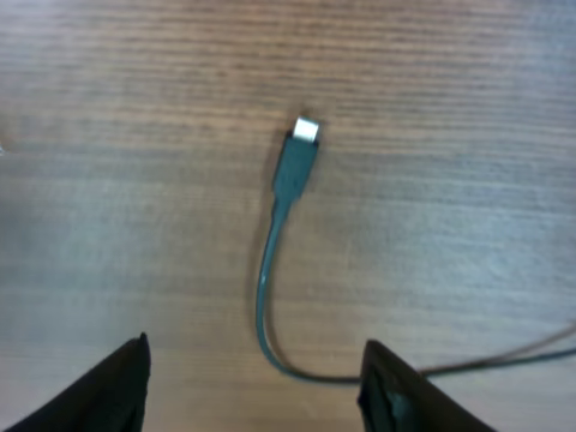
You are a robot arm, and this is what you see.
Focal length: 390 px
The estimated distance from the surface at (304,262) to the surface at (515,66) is 10.6 cm.
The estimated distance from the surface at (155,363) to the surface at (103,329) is 3.8 cm.
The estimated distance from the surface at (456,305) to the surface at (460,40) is 12.6 cm.
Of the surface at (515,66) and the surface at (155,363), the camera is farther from the surface at (155,363).
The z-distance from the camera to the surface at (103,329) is 20.0 cm.
